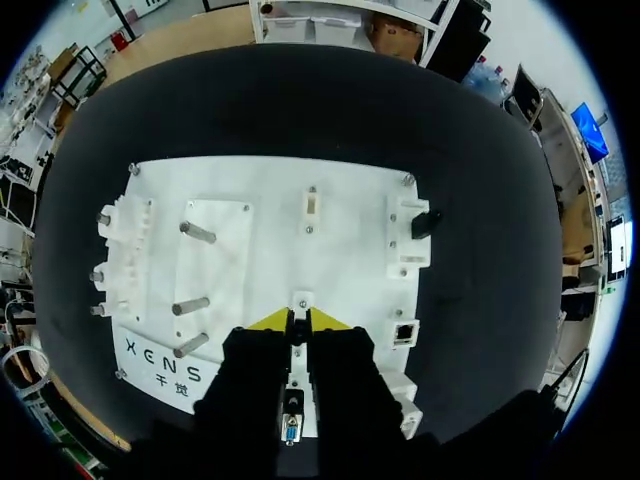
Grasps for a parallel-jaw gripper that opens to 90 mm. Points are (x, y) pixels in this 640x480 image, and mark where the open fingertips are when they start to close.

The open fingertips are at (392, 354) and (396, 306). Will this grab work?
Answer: Yes

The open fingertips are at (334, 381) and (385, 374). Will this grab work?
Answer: No

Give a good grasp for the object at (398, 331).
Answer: [[373, 334], [420, 326]]

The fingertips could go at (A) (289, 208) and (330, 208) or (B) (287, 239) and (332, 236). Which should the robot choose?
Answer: A

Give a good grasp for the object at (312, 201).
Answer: [[288, 209], [331, 209]]

